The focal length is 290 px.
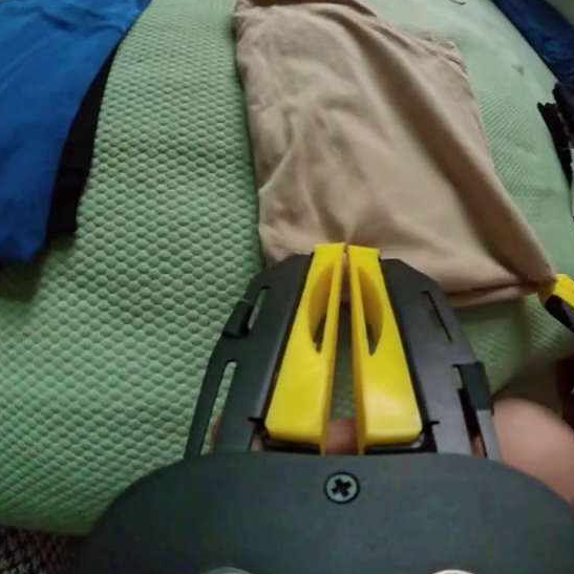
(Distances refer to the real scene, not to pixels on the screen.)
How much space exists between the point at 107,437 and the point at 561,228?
2.159 feet

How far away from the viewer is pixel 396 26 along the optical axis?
1.145ft

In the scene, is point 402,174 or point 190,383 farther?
point 402,174

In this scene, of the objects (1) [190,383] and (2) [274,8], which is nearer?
(1) [190,383]

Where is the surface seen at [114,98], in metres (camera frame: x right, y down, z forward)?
(-0.156, -0.154, 0.201)

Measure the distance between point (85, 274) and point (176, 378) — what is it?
0.097 m

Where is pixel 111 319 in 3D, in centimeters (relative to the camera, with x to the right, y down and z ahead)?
(-12.3, 2.4, 19.0)

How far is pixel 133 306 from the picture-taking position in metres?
0.196

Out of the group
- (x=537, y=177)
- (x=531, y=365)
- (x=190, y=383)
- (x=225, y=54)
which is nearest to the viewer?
(x=190, y=383)

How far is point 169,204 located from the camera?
0.689 ft

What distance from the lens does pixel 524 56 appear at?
628 mm

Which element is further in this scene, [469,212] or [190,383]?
[469,212]

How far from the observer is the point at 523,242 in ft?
0.768

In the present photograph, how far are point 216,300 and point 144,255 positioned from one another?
61mm

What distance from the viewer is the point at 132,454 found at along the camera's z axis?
176mm

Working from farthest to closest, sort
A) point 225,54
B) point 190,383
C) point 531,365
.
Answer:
point 531,365 → point 225,54 → point 190,383

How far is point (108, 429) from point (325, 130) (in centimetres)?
28.7

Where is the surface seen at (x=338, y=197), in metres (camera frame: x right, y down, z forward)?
(0.040, -0.071, 0.224)

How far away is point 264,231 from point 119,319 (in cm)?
12.3

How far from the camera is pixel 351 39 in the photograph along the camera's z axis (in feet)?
0.868

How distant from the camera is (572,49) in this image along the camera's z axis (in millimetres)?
631

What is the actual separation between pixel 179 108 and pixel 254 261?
148mm

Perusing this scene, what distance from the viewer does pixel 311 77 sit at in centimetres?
24.3
